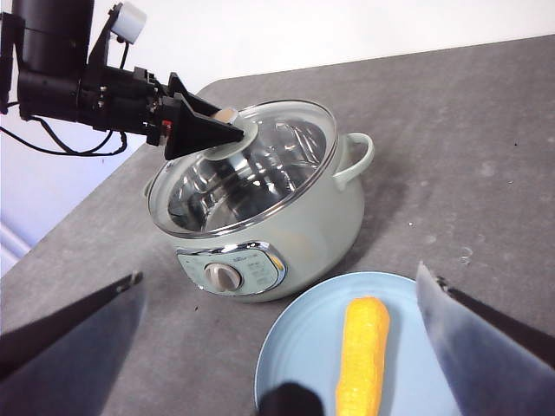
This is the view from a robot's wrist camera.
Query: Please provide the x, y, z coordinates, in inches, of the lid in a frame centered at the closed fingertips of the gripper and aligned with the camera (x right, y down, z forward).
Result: (-3.6, -1.9, 15.9)
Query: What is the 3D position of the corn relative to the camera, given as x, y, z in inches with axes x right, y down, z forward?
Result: (3.0, 4.0, 14.1)
